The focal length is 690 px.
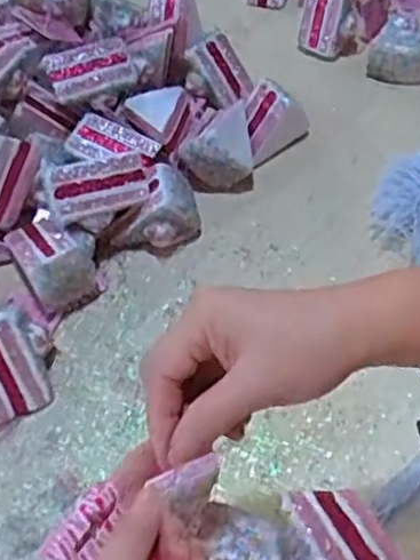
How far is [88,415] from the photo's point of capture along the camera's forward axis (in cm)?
61.3

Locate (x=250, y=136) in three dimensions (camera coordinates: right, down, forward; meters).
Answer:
(0.042, -0.152, 0.710)

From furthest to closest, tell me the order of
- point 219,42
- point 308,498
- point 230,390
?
point 219,42 → point 308,498 → point 230,390

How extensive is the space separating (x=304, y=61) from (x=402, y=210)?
0.276 metres

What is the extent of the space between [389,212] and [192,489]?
359 millimetres

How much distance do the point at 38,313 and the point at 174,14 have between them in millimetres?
358

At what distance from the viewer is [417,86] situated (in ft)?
2.504

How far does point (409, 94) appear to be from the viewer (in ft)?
2.519

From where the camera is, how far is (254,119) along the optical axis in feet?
2.307

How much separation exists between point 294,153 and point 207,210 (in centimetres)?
12.1

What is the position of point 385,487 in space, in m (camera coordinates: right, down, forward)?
(0.141, 0.163, 0.563)

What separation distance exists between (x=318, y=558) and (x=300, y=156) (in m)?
0.475

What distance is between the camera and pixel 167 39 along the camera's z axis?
712mm

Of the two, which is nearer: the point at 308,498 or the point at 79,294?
the point at 308,498

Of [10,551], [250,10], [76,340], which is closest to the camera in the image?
[10,551]

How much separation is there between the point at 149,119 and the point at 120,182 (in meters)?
0.085

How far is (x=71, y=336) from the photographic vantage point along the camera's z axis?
0.648 metres

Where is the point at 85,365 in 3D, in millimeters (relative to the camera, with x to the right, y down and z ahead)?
(-108, 72, 634)

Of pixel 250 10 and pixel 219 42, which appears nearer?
pixel 219 42

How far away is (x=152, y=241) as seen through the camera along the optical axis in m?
0.669

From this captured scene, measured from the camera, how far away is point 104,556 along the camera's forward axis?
0.325 m

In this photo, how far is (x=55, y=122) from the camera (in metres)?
0.728

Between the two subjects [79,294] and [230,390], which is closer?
[230,390]
